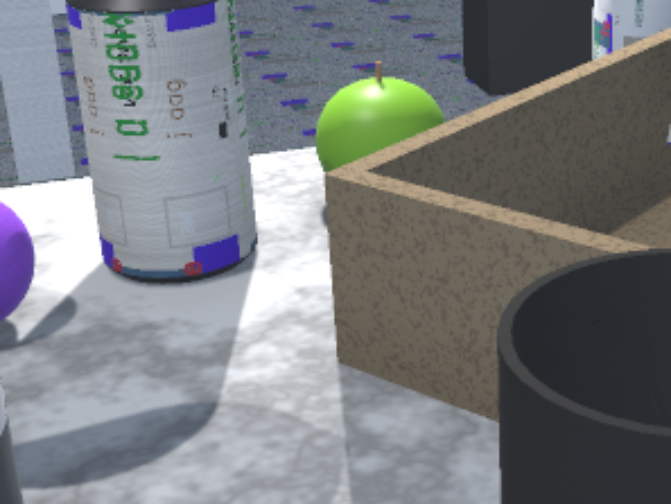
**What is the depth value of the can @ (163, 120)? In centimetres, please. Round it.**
53 cm.

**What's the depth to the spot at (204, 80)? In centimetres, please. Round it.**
53 cm.

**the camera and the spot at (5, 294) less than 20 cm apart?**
No.

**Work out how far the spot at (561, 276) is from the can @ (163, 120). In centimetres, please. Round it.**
26 cm.

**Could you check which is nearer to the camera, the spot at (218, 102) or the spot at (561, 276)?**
The spot at (561, 276).

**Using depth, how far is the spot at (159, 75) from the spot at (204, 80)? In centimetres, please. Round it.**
2 cm.

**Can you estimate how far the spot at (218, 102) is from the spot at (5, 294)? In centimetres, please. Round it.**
11 cm.

